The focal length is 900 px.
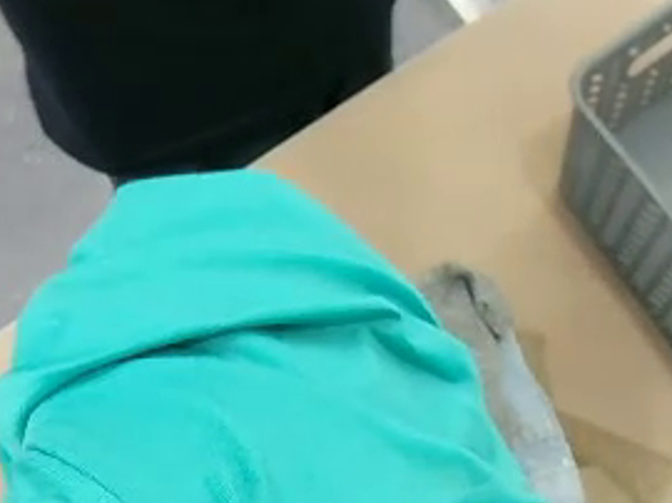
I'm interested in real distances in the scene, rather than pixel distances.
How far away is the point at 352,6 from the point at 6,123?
1228 mm

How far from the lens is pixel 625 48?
0.532 meters

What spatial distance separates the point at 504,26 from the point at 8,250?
1.188 metres

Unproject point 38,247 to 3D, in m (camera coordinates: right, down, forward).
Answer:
(-0.542, -0.010, 1.590)

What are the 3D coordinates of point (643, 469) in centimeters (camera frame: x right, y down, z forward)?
(20.5, 13.6, 55.7)

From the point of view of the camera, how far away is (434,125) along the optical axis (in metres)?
0.649

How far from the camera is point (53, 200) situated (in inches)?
63.85

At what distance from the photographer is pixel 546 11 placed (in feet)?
2.222

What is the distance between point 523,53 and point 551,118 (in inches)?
2.23

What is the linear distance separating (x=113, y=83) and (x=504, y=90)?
0.282 m

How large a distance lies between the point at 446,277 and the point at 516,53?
239mm

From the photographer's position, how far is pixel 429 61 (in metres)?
0.668

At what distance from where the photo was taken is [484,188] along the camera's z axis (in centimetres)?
63.0

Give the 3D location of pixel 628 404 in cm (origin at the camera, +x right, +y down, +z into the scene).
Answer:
(19.6, 9.7, 57.4)

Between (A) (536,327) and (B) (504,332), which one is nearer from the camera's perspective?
(B) (504,332)

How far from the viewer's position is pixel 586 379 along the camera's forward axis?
58.0cm

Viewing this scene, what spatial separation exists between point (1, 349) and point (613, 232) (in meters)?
0.428

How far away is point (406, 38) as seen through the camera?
1667mm

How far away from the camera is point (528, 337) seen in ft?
1.943
